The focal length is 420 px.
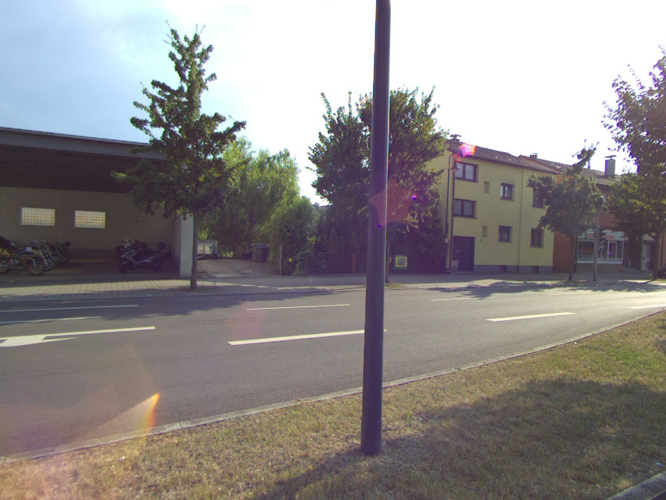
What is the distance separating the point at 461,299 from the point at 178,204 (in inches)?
400

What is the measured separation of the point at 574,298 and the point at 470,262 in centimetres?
1321

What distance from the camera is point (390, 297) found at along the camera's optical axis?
42.6 feet

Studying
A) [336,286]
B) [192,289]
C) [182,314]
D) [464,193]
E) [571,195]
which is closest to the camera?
[182,314]

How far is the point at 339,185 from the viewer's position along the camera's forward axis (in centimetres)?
1674

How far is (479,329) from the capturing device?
25.9ft

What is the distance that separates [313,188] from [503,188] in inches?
676

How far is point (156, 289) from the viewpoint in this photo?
13347 mm

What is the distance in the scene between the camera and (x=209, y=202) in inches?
557

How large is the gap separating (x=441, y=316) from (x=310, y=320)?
9.80 feet

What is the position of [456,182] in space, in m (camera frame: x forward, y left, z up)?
(25.51, -7.57, 4.02)

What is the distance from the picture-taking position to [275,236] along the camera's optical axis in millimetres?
23271

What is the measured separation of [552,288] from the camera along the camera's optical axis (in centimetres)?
1712

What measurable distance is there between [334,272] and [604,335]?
48.5 feet

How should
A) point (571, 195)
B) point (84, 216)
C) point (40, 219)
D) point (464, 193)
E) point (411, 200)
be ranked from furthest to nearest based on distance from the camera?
point (84, 216) → point (40, 219) → point (464, 193) → point (571, 195) → point (411, 200)

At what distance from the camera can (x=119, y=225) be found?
33412 mm

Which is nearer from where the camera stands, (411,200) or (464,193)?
(411,200)

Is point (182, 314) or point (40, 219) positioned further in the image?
point (40, 219)

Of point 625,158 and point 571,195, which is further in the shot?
point 571,195

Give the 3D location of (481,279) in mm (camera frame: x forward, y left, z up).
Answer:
(20881, -7508, -1427)

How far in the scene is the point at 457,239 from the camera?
86.1 feet

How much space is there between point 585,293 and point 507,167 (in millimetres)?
14414

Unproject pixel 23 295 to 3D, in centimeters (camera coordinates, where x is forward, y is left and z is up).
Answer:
(1146, 837, -118)
